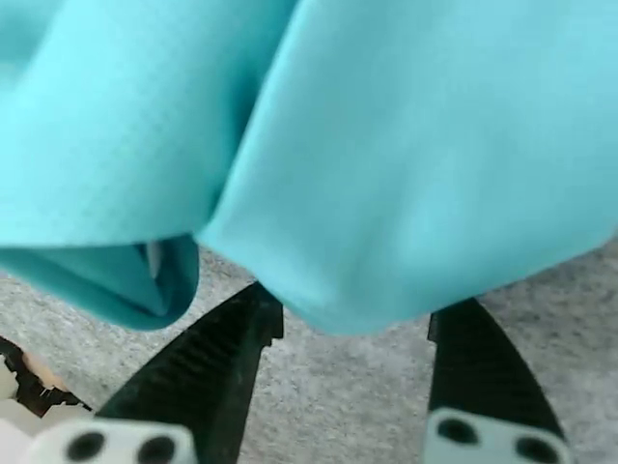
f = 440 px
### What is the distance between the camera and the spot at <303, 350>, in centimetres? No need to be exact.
about 15 cm

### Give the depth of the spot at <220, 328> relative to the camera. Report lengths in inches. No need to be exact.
about 4 in

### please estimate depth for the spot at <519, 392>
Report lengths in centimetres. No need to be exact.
about 8 cm

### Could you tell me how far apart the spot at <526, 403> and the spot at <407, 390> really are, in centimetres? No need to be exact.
about 7 cm

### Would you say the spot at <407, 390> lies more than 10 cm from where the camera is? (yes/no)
yes

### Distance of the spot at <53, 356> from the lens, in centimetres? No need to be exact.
about 22 cm

